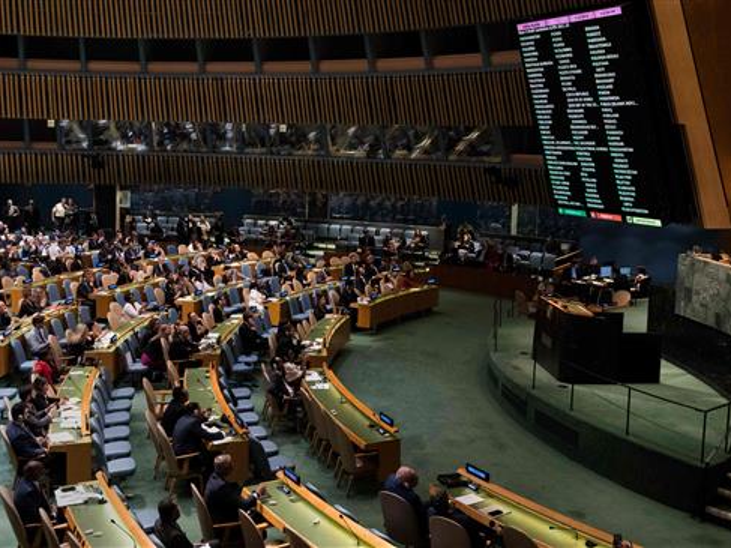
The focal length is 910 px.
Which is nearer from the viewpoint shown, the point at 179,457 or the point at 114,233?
the point at 179,457

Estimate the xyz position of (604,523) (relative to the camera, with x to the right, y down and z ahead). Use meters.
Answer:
(2.38, 2.49, 9.15)

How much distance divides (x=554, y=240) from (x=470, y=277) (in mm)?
2321

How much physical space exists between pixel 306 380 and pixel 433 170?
40.4 feet

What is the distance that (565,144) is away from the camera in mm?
14396

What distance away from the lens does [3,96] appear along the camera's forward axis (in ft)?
79.7

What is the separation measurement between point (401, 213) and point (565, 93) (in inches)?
522

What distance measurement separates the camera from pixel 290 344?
43.0 ft

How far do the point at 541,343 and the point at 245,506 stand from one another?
6.94 metres

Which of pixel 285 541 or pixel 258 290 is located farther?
pixel 258 290

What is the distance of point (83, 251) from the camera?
21.0 metres

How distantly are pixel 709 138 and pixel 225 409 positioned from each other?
8841mm

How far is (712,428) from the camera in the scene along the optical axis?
10.5m

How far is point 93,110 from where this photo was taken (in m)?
24.7

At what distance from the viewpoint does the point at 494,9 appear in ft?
65.3

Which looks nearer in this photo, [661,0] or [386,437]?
[386,437]

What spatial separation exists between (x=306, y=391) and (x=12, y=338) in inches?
180

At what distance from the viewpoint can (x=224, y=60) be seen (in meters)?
25.5

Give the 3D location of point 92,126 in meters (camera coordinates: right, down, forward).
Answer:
(-7.75, -4.17, 25.61)

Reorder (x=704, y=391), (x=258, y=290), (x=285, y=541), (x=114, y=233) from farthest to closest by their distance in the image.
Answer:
(x=114, y=233)
(x=258, y=290)
(x=704, y=391)
(x=285, y=541)

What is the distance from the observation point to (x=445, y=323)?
62.6ft

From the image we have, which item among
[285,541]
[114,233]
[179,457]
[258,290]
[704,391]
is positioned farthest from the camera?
[114,233]

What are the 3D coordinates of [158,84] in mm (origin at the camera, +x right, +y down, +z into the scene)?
(-5632, -5142, 24606)
